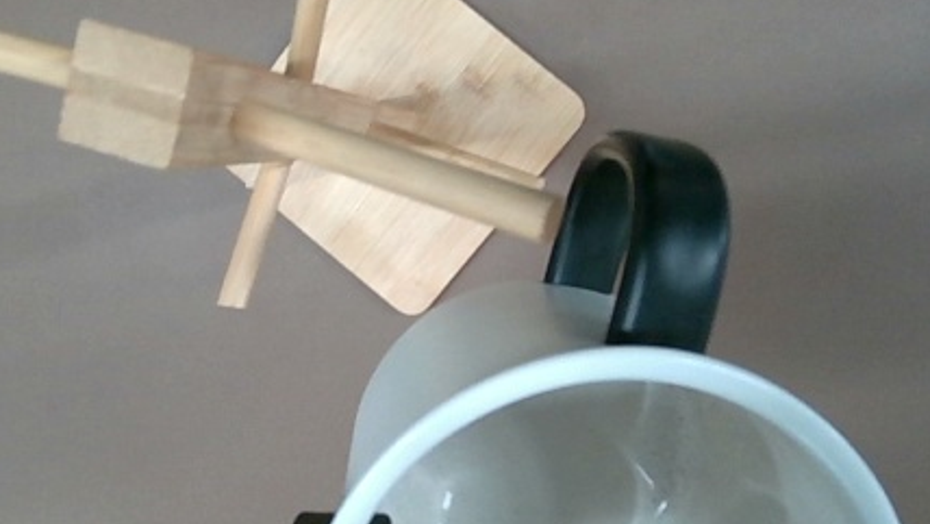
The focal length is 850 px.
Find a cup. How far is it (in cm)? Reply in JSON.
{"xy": [585, 479], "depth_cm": 20.3}
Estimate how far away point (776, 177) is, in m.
0.464
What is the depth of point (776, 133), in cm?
46.0
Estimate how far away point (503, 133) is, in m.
0.475
